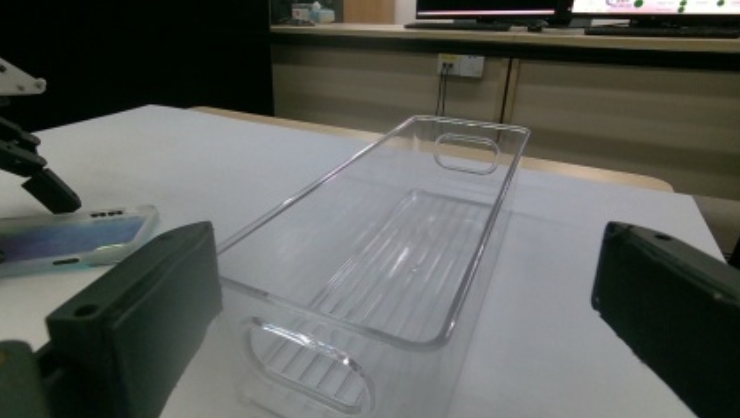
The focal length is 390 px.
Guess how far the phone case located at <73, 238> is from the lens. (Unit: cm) 29.7
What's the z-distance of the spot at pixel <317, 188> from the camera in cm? 21.4
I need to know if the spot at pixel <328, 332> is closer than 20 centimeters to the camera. yes
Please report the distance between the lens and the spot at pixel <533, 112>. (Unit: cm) 143.8
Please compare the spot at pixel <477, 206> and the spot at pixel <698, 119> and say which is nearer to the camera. spot at pixel <477, 206>
